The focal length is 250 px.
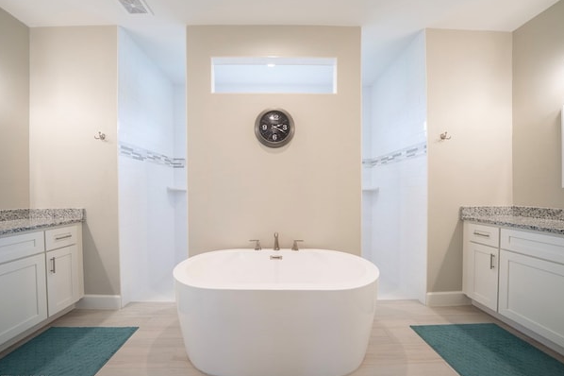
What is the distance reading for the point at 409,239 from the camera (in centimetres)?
277

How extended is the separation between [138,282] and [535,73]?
176 inches

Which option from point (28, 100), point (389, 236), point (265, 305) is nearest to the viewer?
point (265, 305)

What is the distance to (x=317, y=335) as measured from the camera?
1.41 m

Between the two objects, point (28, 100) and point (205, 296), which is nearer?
point (205, 296)

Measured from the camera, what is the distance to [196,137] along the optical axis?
7.88ft

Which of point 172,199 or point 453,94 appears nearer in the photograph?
point 453,94

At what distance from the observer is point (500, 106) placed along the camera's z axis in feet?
8.24

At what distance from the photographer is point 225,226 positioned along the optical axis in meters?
2.41

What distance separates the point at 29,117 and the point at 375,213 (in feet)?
13.7

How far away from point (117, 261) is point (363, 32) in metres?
3.34

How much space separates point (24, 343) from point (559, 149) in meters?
4.60

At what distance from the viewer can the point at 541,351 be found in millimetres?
1760

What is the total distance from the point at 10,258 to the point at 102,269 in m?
0.74

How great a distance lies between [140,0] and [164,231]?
2554 mm

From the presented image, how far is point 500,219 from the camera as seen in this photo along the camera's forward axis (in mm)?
2184

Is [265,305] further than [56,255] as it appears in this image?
No

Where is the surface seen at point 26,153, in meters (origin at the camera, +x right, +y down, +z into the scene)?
(-2.43, -0.33, 2.37)

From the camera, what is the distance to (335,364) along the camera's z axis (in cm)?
147

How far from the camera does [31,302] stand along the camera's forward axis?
1869 mm

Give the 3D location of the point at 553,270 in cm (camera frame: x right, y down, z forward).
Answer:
(186, 57, 168)

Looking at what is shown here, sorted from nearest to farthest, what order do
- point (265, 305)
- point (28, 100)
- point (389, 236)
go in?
point (265, 305) < point (28, 100) < point (389, 236)

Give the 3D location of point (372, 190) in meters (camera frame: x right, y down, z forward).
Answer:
(1.37, 0.04, 3.74)
